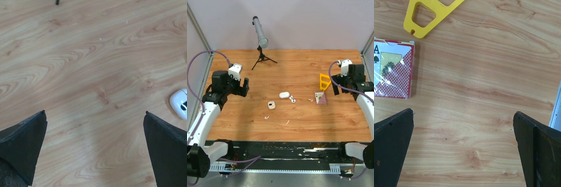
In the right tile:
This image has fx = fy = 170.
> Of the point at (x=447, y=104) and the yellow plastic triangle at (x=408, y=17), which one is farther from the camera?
The point at (x=447, y=104) lies farther out.
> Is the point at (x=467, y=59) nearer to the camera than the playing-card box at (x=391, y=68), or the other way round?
Closer: the playing-card box at (x=391, y=68)
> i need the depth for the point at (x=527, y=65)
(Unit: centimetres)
Estimated at 34.4 cm.
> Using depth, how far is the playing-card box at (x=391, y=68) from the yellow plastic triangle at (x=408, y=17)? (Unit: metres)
~0.087 m
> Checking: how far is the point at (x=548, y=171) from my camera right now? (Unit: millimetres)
Somewhere near 82 mm.
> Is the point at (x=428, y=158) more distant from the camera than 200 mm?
Yes.
